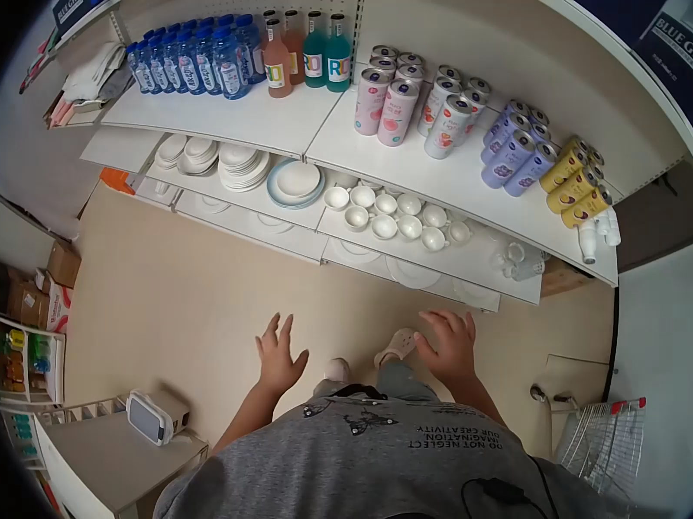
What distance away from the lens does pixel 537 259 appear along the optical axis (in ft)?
2.460

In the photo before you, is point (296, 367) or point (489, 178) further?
point (489, 178)

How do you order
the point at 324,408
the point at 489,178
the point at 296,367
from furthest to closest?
the point at 489,178 → the point at 296,367 → the point at 324,408

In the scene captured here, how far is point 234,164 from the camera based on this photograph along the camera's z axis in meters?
0.804

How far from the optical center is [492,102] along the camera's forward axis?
1.575 ft

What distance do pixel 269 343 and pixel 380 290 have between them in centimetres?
84.3

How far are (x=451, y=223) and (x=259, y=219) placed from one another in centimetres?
80.1

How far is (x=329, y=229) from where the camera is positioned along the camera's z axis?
35.11 inches

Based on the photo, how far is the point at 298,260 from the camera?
1240mm

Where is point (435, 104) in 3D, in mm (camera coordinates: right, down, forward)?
(171, -310, 446)

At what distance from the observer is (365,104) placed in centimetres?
45.0

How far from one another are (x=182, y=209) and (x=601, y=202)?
1.680 metres

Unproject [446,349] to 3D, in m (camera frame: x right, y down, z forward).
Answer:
(0.144, 0.134, 0.356)

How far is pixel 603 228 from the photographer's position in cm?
47.9

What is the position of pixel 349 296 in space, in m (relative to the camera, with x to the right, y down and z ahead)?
(0.015, 0.174, 1.260)

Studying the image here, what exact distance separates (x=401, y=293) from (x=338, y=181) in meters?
0.620

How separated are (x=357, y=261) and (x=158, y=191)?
1234mm

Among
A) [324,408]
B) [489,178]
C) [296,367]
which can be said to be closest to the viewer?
[324,408]

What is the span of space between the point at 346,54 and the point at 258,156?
0.503 metres

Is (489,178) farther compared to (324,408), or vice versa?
(489,178)

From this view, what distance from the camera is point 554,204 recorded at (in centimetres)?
48.6

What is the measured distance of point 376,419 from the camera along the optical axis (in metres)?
0.217
